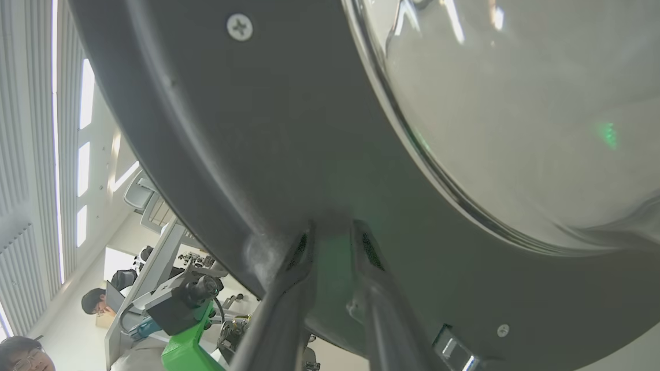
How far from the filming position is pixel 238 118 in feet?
0.315

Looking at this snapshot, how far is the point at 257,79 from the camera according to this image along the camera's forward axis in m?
0.095

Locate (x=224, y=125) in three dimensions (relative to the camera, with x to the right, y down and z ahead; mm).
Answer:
(-36, -21, 95)

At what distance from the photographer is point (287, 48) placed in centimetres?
9.8

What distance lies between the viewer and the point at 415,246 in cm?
12.6

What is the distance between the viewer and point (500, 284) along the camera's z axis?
14.1cm

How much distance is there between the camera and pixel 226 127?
0.095m

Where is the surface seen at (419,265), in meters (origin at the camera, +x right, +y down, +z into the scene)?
(0.040, 0.036, 0.127)

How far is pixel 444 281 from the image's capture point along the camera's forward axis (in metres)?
0.130

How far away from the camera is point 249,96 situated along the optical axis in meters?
0.095

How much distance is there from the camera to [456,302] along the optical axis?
13.4cm
